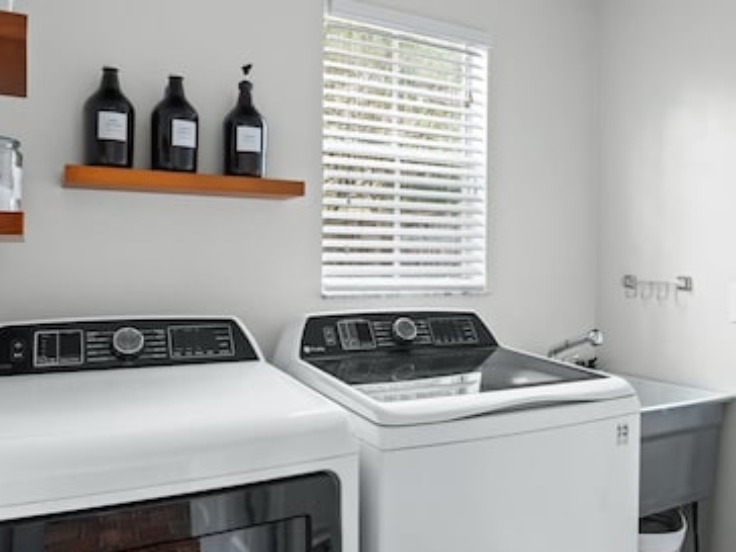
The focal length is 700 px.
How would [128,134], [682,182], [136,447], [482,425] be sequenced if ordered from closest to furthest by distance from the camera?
1. [136,447]
2. [482,425]
3. [128,134]
4. [682,182]

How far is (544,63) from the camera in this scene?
8.94ft

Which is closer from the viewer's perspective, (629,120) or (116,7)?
(116,7)

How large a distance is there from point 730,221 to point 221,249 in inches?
65.6

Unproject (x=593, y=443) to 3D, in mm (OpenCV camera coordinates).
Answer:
(534, 396, 1618)

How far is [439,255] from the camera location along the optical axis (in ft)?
8.33

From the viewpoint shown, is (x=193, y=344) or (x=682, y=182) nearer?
(x=193, y=344)

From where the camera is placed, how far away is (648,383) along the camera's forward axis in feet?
8.35

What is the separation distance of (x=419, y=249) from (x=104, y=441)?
151cm

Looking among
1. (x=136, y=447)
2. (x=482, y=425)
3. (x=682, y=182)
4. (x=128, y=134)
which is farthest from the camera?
(x=682, y=182)

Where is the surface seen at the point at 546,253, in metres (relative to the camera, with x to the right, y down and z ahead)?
(0.71, -0.09, 2.73)

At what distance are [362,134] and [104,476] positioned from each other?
4.94ft

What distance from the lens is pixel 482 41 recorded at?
2570mm

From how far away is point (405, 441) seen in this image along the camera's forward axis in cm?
141

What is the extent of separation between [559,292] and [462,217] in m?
0.53

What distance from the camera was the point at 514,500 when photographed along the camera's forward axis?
4.96 ft

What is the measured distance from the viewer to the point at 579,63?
2809 millimetres

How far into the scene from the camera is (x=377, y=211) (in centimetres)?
242

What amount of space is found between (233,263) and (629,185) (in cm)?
156

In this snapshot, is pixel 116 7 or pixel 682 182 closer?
pixel 116 7

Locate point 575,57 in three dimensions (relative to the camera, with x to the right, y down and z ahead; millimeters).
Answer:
(843, -884, 2801)

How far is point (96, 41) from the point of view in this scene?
1991 mm

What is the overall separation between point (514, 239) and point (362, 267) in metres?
0.65
